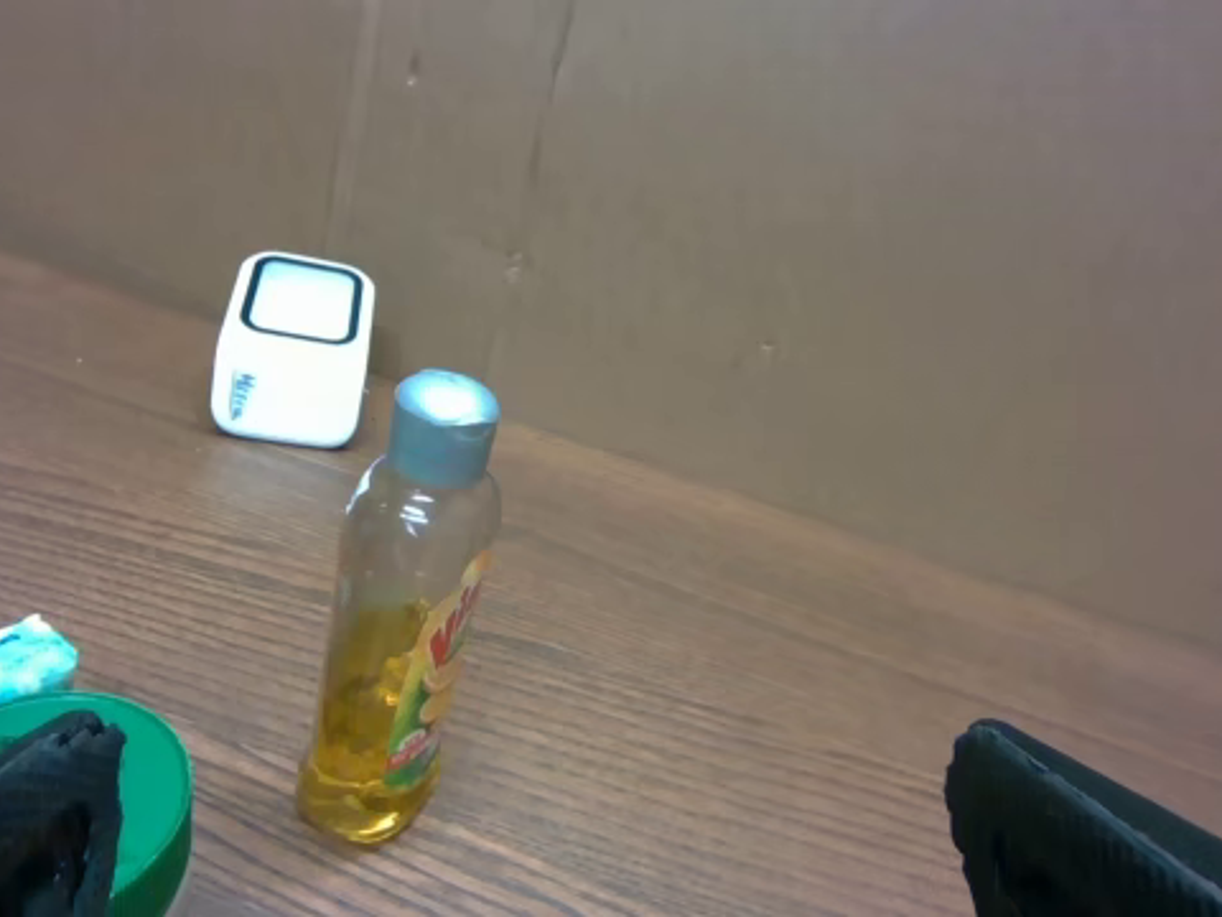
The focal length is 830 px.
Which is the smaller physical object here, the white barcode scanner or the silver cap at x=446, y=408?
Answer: silver cap
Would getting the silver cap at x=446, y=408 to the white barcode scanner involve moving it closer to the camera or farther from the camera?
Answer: farther
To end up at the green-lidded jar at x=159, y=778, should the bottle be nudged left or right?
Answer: left
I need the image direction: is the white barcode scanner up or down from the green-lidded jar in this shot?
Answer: up
